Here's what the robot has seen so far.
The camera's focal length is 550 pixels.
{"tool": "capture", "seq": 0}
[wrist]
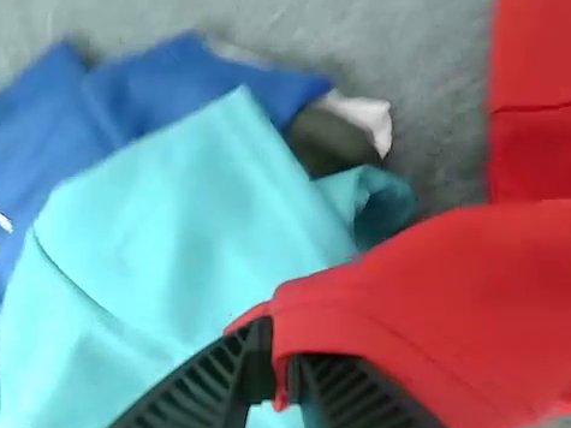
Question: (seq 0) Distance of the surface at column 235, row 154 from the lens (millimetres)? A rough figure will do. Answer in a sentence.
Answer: The depth of the surface at column 235, row 154 is 191 millimetres.

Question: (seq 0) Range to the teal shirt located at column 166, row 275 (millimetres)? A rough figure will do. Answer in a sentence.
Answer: The teal shirt located at column 166, row 275 appears at a camera distance of 182 millimetres.

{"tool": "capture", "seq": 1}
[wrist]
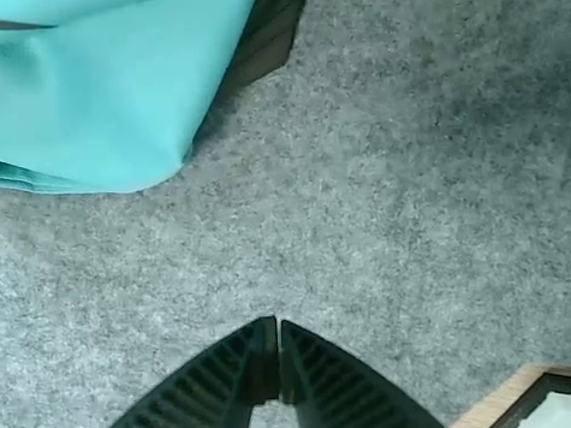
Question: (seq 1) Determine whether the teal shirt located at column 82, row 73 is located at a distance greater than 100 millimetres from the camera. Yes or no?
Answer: yes

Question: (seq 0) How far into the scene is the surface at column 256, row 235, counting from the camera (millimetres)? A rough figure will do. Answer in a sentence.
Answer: Relative to the camera, the surface at column 256, row 235 sits at a depth of 186 millimetres.

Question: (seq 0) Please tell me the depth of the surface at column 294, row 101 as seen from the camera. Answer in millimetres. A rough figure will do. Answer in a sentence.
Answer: Along the camera's viewing axis, the surface at column 294, row 101 is 207 millimetres out.

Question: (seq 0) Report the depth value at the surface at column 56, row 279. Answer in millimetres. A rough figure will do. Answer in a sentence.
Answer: The depth at the surface at column 56, row 279 is 189 millimetres.

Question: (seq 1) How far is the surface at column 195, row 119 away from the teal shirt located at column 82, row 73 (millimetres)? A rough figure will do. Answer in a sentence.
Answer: In the real scene, the surface at column 195, row 119 and the teal shirt located at column 82, row 73 are separated by 37 millimetres, point to point.

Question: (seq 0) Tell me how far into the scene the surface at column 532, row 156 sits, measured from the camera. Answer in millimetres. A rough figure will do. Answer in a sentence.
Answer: Seen from the camera, the surface at column 532, row 156 lies at a depth of 207 millimetres.

